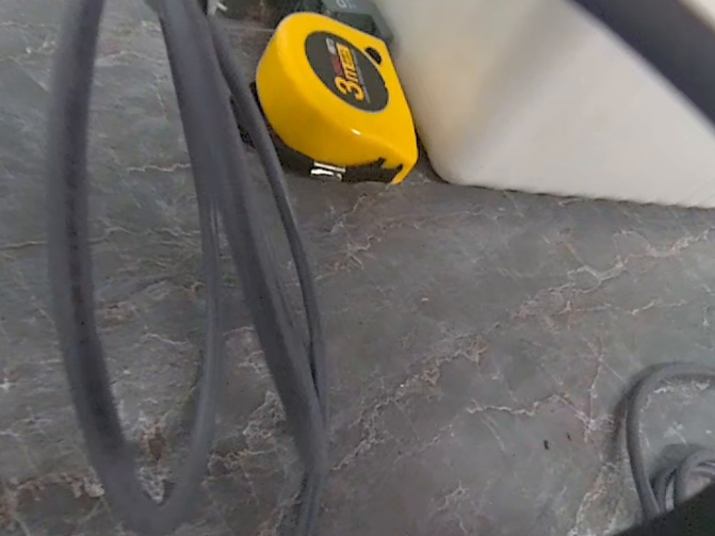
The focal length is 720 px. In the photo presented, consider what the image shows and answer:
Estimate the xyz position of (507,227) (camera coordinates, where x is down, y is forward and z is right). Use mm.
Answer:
(-14, 308, 63)

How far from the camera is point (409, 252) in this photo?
0.876 ft

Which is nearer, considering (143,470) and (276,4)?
(143,470)

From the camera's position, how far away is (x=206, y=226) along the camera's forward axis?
22.2cm

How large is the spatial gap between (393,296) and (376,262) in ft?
0.045

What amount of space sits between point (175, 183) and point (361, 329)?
0.072 m

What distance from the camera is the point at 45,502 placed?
0.154m

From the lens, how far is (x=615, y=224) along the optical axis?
0.358 metres

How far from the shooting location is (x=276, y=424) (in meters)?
0.196

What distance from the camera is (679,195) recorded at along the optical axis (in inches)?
14.65

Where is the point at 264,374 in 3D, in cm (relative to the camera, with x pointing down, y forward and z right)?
(3.0, 20.4, -2.6)

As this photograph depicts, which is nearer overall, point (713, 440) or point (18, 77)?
point (18, 77)

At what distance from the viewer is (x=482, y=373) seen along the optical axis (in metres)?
0.250

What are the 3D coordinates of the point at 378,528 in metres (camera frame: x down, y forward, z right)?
(0.069, 0.192, 0.006)

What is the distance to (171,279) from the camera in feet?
0.678

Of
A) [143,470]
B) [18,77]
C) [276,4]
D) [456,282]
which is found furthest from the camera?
[276,4]

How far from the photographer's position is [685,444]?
11.31 inches

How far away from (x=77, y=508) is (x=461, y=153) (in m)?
0.188

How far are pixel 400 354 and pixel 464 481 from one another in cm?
4.4

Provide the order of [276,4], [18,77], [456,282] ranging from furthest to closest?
[276,4], [456,282], [18,77]

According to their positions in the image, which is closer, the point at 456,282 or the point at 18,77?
the point at 18,77

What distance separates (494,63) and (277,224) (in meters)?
0.094

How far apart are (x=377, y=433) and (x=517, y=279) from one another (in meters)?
0.107
